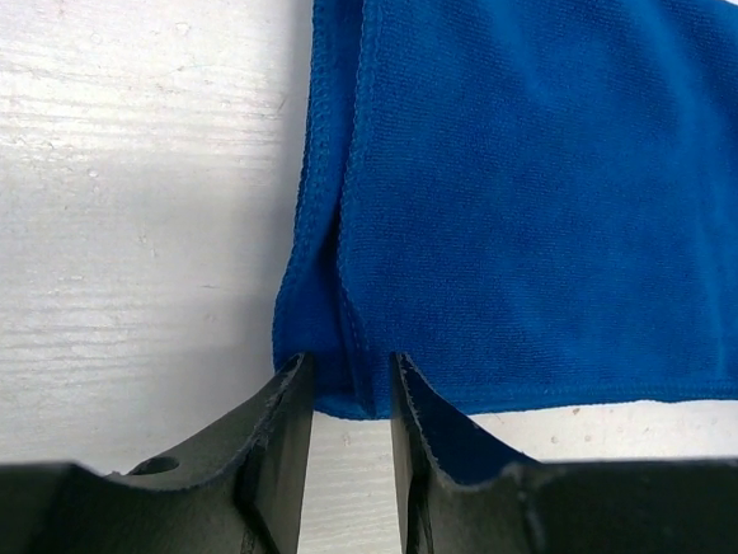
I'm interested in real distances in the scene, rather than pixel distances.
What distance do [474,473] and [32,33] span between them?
0.146 m

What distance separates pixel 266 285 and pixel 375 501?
0.092 metres

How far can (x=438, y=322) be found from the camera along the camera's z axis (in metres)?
0.161

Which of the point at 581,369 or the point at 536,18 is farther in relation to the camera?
the point at 581,369

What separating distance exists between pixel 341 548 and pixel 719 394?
0.566 feet

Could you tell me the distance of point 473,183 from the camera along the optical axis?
15.7 centimetres

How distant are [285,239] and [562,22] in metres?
0.111

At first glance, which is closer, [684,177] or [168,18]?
[168,18]

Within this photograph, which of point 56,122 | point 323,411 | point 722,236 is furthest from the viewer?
point 722,236

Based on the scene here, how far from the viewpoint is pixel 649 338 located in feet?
0.626

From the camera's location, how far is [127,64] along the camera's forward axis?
0.440 ft

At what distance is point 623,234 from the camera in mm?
178

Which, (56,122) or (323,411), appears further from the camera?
(323,411)

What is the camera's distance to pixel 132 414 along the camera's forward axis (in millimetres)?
151

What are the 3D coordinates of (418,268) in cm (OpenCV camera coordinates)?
(1.6, -0.3, 15.6)

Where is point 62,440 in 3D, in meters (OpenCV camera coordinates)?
(-0.090, 0.048, 0.146)

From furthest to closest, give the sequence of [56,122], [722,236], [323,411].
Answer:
[722,236] → [323,411] → [56,122]

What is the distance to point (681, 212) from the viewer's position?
0.183 m

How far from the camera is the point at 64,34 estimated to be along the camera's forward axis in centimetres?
12.9

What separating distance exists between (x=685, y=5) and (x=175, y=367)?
20.3 cm

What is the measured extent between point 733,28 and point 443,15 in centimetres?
11.0

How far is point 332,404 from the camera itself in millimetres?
160

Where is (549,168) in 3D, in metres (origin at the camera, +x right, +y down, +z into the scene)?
(0.060, -0.036, 0.164)
